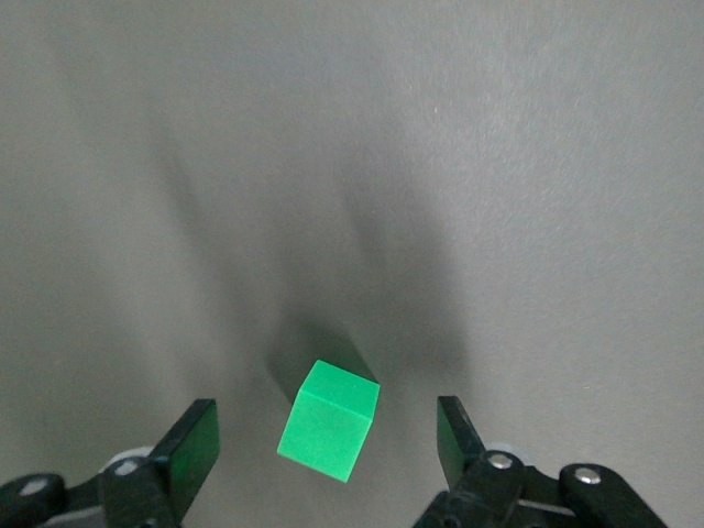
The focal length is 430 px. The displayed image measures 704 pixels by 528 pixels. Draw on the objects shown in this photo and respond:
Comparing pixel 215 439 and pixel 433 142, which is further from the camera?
pixel 433 142

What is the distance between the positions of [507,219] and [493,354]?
6.7 centimetres

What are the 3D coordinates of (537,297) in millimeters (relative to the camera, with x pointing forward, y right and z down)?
(204, 87, 14)

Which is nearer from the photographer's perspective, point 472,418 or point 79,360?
point 472,418

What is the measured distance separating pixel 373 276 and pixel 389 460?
100 mm

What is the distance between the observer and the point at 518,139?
19.3 cm

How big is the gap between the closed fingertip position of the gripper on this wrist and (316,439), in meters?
0.032

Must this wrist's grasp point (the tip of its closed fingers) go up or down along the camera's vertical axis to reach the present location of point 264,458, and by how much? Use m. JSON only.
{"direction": "down", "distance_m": 0.044}

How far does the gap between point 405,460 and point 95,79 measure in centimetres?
25.5

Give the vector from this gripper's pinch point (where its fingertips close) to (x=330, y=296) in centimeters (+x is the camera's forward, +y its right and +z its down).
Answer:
(5.3, -0.2, -4.8)

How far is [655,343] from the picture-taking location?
199 millimetres

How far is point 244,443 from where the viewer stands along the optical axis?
0.780 ft

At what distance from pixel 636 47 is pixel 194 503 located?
0.324 m

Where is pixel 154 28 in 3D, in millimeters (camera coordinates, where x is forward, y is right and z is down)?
(207, -98, -118)

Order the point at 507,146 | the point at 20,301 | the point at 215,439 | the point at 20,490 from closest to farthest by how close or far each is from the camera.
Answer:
1. the point at 20,490
2. the point at 215,439
3. the point at 507,146
4. the point at 20,301

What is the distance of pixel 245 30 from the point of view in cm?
20.1

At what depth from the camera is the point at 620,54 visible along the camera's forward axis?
0.182 metres

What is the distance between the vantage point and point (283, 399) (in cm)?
23.0

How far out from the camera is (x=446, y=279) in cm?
20.8

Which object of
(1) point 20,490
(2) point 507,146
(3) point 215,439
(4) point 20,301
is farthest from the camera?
(4) point 20,301

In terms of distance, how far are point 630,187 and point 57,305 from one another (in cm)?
30.2

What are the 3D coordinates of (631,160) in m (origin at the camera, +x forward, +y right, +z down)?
(0.188, 0.123, -0.048)

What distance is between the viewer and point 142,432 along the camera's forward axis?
0.246m

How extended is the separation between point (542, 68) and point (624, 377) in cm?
15.0

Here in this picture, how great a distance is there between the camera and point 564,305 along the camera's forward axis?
7.98 inches

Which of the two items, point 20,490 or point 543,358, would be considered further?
point 543,358

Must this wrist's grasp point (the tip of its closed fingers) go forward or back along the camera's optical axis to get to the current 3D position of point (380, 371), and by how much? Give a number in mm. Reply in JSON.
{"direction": "forward", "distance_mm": 56}
